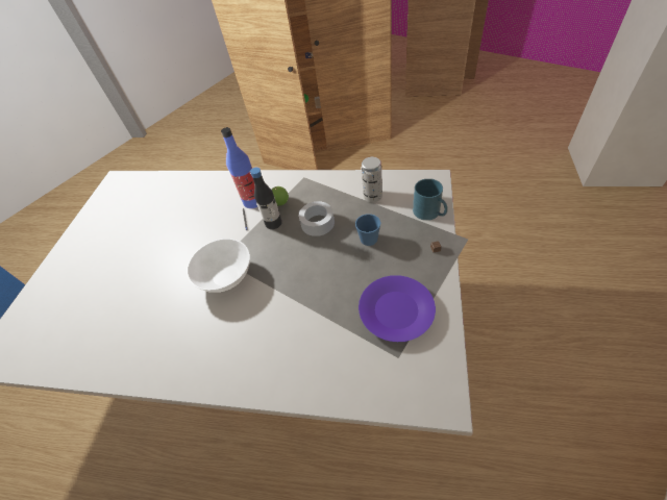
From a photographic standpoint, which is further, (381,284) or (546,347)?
(546,347)

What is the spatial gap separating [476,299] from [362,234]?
3.106ft

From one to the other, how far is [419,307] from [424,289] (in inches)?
2.19

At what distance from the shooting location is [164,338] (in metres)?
1.09

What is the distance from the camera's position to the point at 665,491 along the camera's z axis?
51.40 inches

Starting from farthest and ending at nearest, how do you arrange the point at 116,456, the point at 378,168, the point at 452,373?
the point at 116,456 > the point at 378,168 > the point at 452,373

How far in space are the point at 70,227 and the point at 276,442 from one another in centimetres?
114.5

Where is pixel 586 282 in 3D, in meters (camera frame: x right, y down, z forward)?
(1.203, 0.156, 1.828)

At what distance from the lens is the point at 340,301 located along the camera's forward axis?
109.5cm

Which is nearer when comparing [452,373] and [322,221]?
[452,373]

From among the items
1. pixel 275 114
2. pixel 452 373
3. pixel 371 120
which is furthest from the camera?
pixel 371 120

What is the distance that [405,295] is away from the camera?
107.8 centimetres

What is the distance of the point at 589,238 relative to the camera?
6.516 feet

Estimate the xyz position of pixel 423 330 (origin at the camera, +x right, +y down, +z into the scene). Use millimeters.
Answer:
(232, 208, 988)

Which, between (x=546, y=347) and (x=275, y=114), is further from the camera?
(x=275, y=114)

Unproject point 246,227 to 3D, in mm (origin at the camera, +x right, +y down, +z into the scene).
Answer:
(-297, -77, 1313)

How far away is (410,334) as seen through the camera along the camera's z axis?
3.250ft

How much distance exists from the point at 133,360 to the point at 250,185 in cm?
63.8

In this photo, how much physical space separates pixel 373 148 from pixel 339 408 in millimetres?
2069

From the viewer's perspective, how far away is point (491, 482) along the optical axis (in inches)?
54.21

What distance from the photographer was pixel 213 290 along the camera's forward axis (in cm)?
109.0

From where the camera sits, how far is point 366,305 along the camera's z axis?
1061 millimetres

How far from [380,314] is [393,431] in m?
0.73
